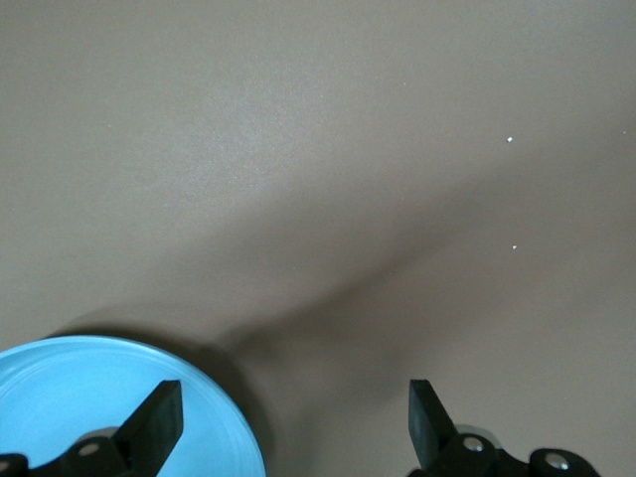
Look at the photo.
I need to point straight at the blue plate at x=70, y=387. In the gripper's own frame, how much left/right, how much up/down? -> 13.9 centimeters left / 2.9 centimeters down
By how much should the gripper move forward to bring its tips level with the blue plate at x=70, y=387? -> 6.0 centimeters
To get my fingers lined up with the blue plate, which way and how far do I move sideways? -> 13.9 centimeters left
